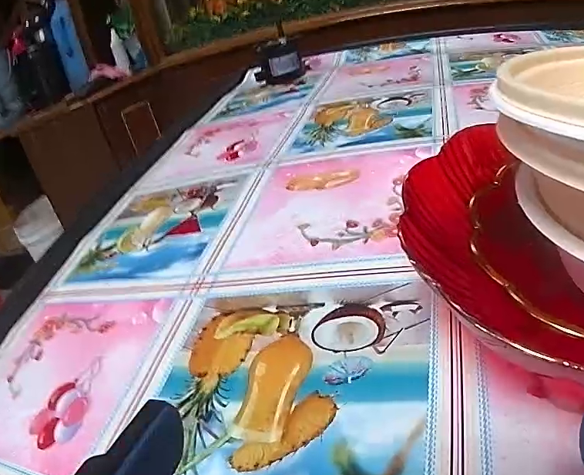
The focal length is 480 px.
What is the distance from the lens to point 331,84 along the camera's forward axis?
1.837ft

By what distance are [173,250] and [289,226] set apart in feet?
0.275

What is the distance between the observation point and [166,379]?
0.708ft

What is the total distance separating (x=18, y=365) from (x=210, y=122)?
0.378m

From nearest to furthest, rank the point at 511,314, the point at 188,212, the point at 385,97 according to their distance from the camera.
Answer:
the point at 511,314 < the point at 188,212 < the point at 385,97

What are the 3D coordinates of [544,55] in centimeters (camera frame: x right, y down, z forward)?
(11.0, -8.5, 18.1)

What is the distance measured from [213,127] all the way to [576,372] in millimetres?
490

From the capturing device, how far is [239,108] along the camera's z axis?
0.581m

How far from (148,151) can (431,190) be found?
41.2 centimetres

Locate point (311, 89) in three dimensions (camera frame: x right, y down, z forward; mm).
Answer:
(20, -183, 566)

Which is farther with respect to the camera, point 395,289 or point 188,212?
point 188,212

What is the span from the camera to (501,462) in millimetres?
132

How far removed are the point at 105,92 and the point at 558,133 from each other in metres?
1.549

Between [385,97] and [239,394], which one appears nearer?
[239,394]

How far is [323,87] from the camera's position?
553 millimetres

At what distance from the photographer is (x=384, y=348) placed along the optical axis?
0.193 metres

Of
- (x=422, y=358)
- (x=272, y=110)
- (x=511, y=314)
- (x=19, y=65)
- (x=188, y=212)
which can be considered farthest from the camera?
(x=19, y=65)

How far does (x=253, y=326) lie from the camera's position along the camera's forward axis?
0.757ft

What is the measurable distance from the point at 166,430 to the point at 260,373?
0.101 meters

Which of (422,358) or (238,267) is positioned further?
(238,267)

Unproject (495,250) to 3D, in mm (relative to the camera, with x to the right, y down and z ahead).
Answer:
(83, 5, 182)

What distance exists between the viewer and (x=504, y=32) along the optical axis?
1.983 ft

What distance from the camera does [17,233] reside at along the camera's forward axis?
1828 millimetres
